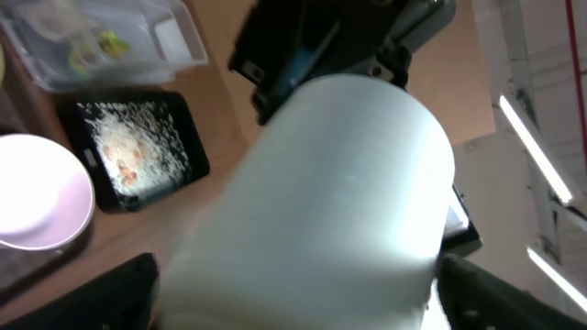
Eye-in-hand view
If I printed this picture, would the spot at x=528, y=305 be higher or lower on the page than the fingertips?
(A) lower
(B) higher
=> (A)
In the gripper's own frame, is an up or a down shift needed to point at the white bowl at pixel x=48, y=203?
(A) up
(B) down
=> (B)
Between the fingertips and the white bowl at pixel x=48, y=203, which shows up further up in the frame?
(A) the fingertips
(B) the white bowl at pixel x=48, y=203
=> (B)
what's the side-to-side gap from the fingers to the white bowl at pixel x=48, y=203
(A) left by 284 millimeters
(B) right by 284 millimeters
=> (A)
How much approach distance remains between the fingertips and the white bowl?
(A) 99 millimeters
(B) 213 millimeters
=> (B)
